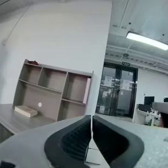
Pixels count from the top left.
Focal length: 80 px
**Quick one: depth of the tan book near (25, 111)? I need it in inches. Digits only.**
29.7

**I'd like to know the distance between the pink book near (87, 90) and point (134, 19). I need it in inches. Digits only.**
77.4

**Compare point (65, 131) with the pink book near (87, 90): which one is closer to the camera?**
point (65, 131)

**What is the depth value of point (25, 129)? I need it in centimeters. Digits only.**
53.0

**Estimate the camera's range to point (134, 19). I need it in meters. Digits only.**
1.288

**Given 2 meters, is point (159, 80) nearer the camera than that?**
No.

